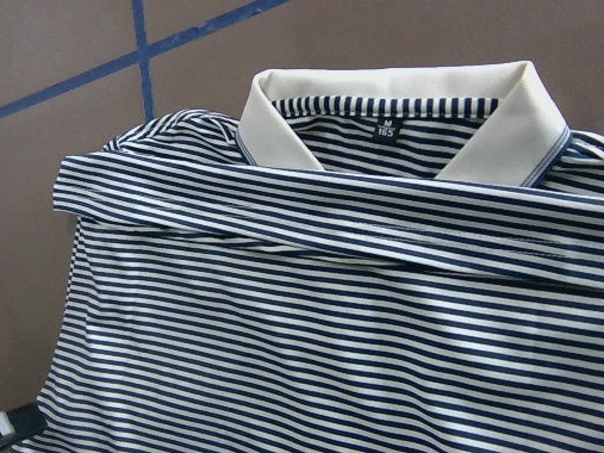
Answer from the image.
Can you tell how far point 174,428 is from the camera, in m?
0.340 meters.
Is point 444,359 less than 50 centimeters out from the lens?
Yes.
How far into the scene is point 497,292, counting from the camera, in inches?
10.1 inches.
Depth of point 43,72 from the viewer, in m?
0.448 meters.
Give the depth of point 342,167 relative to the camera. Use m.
0.308 meters.
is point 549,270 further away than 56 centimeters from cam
No.
